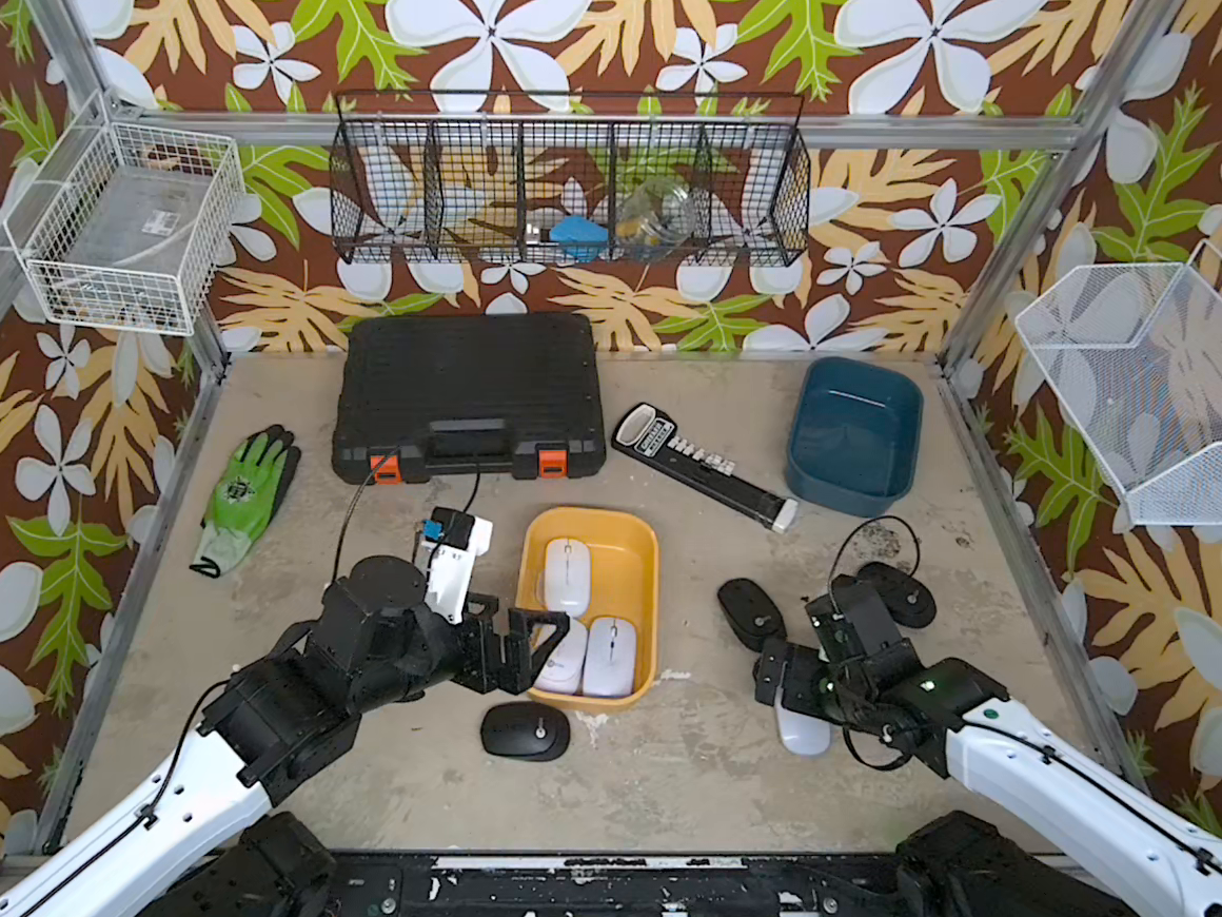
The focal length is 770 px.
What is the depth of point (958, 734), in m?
0.57
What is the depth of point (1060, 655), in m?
0.94
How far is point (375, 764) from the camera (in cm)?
84.8
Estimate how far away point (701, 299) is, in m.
1.19
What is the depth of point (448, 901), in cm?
76.5
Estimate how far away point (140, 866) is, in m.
0.45
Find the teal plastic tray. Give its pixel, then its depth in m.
(858, 423), 1.167 m
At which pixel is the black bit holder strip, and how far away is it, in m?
(645, 429), 1.120 m
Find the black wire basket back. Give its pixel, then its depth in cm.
(622, 180), 98.3 cm
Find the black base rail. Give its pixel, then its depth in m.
(479, 901), 0.766 m
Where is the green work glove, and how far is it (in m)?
(251, 487), 1.049 m
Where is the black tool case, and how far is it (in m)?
(431, 395), 1.102 m
